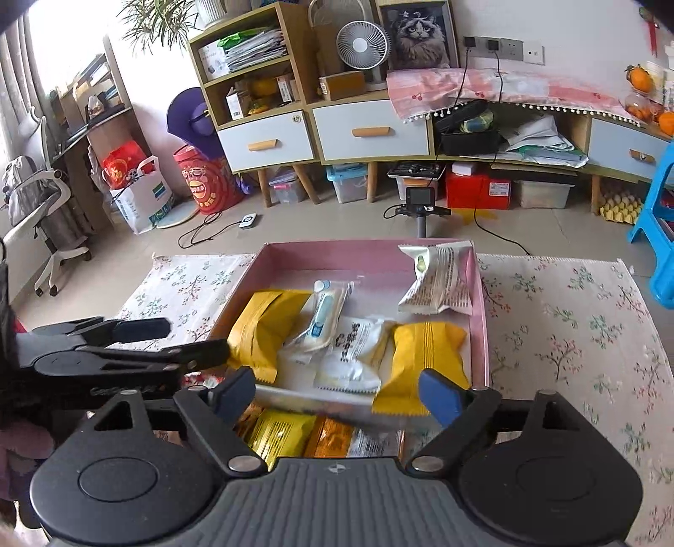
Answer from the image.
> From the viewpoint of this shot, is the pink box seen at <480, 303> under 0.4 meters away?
Yep
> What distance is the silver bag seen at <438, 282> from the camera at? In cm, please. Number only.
28.4
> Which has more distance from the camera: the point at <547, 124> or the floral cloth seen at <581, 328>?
point at <547, 124>
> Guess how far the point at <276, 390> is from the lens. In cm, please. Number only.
23.0
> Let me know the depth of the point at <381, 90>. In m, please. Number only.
0.849
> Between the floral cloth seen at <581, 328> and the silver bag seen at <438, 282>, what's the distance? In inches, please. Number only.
6.6
